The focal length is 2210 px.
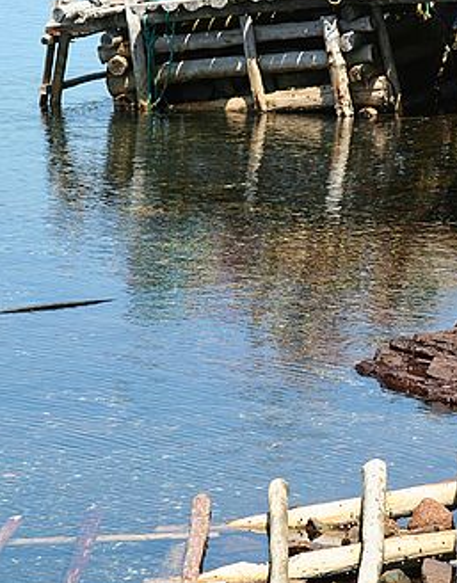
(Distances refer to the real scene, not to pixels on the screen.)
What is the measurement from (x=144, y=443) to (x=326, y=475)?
2.00m

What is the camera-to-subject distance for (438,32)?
3770 cm

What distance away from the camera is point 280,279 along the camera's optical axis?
25.8 metres

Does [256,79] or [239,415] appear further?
[256,79]

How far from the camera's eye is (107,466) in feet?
63.3

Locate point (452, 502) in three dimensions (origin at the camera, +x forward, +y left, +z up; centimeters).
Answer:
(1622, -165, -155)

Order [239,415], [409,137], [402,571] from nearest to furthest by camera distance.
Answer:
[402,571] < [239,415] < [409,137]

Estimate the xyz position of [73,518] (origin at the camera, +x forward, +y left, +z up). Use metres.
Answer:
(17.87, 1.24, -1.82)

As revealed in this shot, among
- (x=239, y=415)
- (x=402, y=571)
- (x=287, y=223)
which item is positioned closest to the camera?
(x=402, y=571)

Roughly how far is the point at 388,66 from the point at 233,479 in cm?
1846

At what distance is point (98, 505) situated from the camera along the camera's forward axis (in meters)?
18.2

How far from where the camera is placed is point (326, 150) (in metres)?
33.9

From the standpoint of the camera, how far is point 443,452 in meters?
19.4

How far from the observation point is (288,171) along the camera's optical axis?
1267 inches

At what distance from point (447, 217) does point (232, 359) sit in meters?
7.37

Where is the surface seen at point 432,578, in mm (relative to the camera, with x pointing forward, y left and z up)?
(15057, -1394, -1957)

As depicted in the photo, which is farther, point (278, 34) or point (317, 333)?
point (278, 34)

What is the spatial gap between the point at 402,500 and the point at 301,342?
702cm

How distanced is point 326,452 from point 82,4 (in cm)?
1874

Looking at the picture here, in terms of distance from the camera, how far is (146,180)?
32.1 m

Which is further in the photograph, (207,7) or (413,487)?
(207,7)

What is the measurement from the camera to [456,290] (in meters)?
25.0

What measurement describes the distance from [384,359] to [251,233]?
6773 mm
